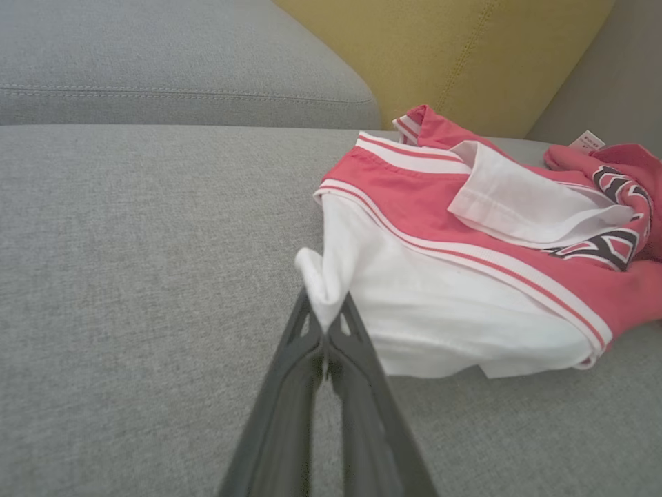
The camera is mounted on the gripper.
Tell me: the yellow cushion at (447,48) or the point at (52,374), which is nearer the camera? the point at (52,374)
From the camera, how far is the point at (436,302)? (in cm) roughly 12.4cm
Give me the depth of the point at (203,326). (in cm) roughly 13.0cm
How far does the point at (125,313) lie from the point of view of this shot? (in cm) roughly 12.6cm
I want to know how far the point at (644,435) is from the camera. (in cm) roughly 15.1cm
